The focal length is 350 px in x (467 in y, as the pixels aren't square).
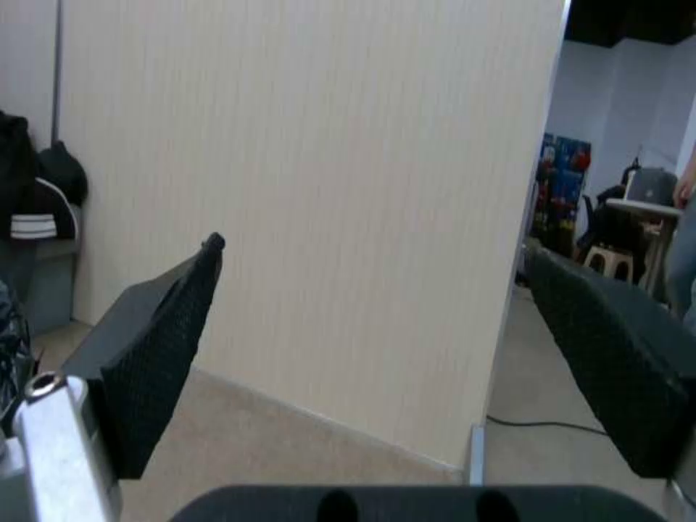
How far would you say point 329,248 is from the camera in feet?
2.964

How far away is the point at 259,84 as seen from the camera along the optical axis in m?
0.891

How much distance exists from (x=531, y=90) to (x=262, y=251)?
0.699m

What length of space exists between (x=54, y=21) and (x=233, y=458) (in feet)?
3.342

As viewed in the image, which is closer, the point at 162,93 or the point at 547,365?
the point at 162,93

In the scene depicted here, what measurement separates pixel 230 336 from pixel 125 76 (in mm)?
602

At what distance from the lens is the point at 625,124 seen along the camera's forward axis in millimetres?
4757

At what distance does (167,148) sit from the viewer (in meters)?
0.957

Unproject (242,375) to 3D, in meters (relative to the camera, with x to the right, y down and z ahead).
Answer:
(-0.300, 0.237, 0.989)

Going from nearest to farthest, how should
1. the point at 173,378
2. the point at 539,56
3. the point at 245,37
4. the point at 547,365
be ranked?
the point at 173,378 → the point at 539,56 → the point at 245,37 → the point at 547,365

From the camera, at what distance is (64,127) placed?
101.1cm

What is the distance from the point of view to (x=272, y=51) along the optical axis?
876 mm

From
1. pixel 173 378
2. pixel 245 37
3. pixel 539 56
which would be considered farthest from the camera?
pixel 245 37

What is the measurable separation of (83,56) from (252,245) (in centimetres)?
62.0

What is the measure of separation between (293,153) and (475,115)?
17.14 inches

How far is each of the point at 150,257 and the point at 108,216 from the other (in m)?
0.157

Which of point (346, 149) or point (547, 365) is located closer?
point (346, 149)

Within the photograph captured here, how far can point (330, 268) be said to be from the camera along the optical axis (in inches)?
35.79

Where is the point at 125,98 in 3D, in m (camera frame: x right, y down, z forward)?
(-0.614, -0.334, 0.965)

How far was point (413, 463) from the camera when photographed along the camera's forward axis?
0.881 metres

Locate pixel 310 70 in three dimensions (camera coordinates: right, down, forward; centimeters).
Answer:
(-9.8, -34.7, 86.4)

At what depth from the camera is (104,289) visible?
3.432 feet

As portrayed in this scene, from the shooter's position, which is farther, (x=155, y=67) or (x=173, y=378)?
(x=155, y=67)
